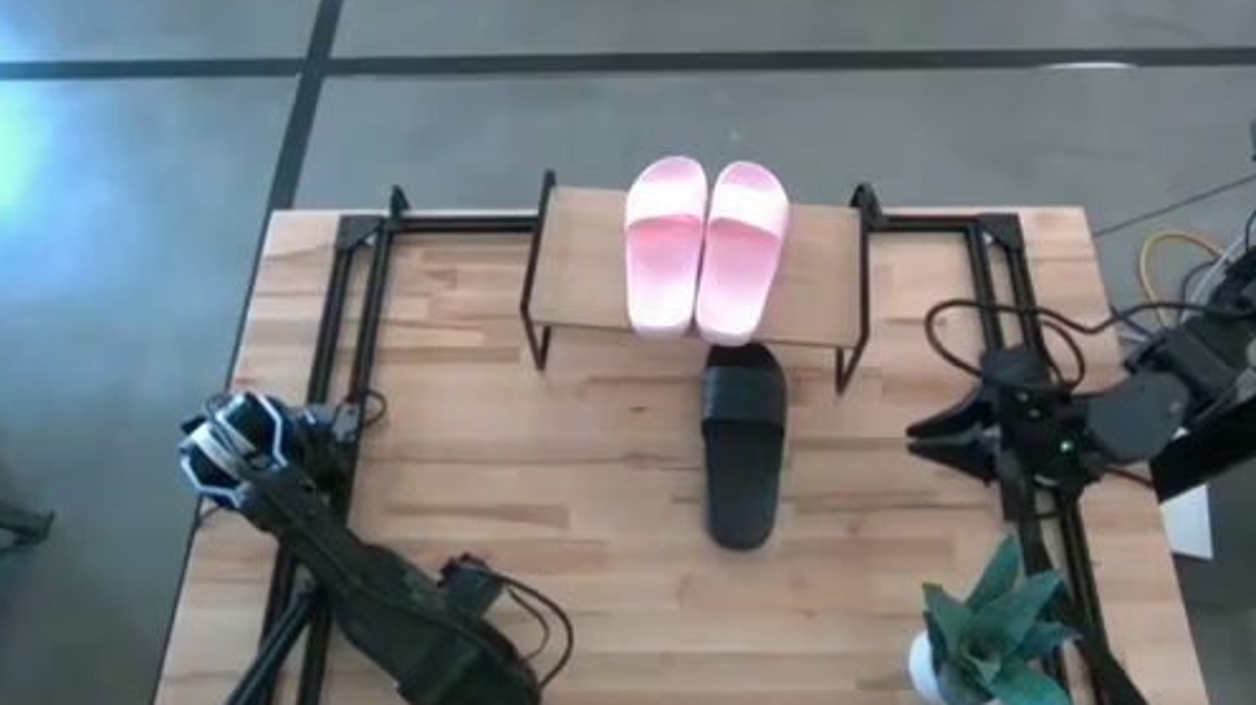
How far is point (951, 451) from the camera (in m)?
0.737
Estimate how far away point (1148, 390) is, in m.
0.616
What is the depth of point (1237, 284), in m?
0.835
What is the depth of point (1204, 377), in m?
0.663
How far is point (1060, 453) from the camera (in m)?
0.706
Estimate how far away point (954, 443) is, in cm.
73.2
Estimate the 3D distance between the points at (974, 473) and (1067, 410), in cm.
9.8
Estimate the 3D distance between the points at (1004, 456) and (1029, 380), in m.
0.067
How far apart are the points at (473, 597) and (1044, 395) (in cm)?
55.4
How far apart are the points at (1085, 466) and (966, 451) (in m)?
0.247
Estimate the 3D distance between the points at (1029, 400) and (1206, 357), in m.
0.153
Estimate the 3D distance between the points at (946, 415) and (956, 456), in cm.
4.4
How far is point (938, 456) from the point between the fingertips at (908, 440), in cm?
3.5
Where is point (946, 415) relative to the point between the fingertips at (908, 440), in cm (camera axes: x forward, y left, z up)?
-0.5, -3.5, 2.5
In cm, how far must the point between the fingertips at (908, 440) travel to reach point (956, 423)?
4.8
